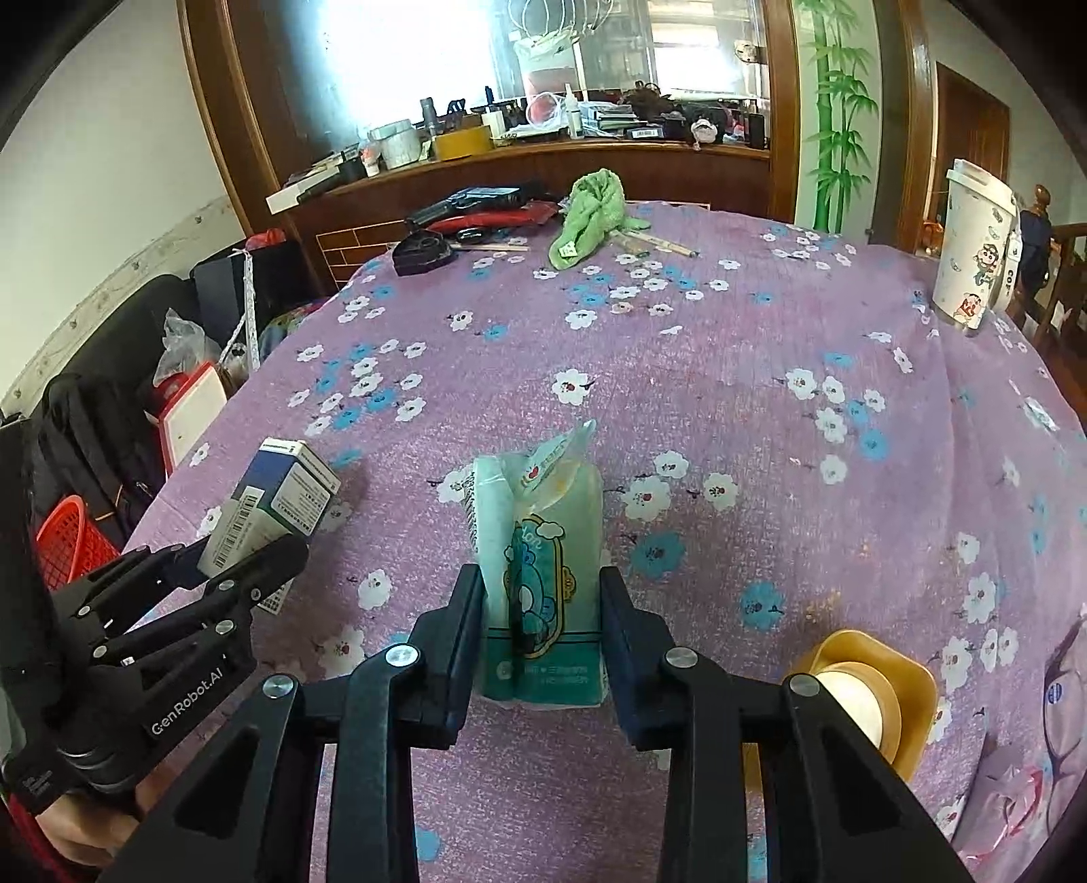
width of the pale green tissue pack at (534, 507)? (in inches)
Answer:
1.2 in
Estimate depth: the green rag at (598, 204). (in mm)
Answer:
I'd estimate 368 mm.
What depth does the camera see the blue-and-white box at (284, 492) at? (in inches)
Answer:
The blue-and-white box at (284, 492) sits about 6.3 in away.
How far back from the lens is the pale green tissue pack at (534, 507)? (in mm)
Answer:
About 115 mm.
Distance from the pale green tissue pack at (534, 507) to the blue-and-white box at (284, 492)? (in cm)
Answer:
My estimate is 12.0 cm.
